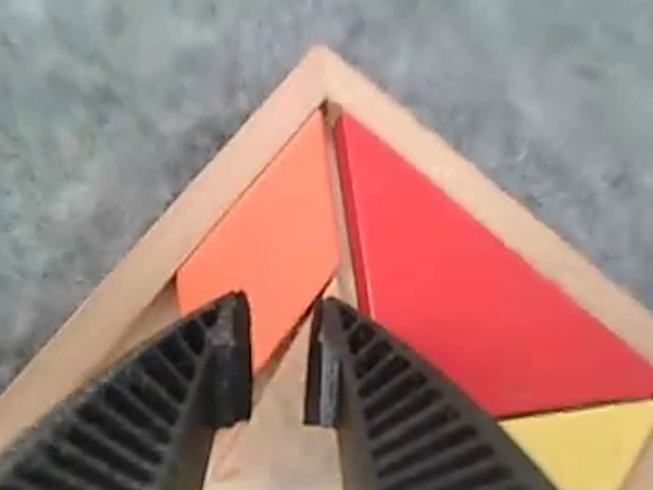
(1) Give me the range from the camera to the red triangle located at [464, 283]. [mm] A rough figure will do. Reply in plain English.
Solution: Approximately 186mm.
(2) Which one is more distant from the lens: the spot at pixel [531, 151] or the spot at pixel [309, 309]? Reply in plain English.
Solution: The spot at pixel [531, 151] lies farther out.
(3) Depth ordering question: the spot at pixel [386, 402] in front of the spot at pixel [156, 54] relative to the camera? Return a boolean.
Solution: true
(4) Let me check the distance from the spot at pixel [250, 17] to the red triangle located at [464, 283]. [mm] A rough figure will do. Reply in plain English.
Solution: roughly 80mm
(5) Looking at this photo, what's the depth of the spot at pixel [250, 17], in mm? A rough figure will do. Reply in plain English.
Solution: About 196mm.
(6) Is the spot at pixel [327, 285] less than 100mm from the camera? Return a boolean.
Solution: false
